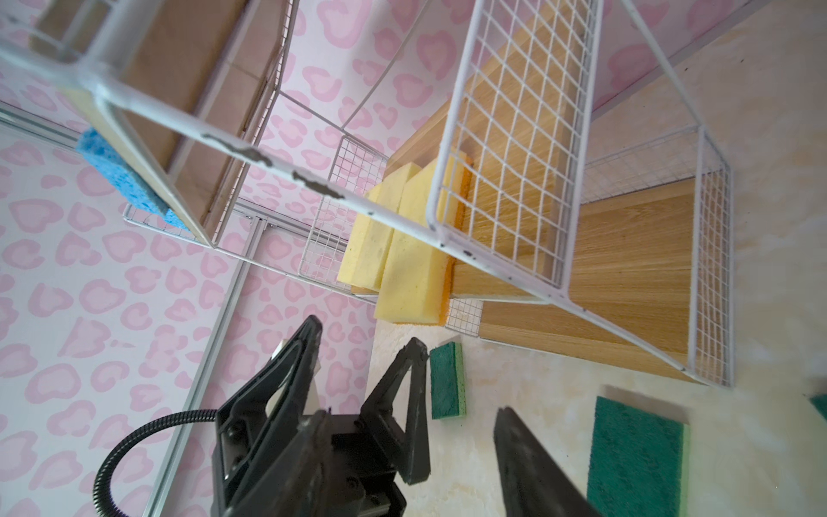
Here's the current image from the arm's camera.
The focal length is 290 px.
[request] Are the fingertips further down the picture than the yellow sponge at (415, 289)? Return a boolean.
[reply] True
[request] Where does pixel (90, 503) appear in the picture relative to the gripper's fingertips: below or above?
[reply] Below
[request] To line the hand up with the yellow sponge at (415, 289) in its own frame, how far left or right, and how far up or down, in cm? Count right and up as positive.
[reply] 0.5, -2.9
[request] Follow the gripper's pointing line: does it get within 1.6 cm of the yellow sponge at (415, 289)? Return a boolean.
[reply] False
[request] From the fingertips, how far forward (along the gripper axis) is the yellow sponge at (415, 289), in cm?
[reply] 12.3
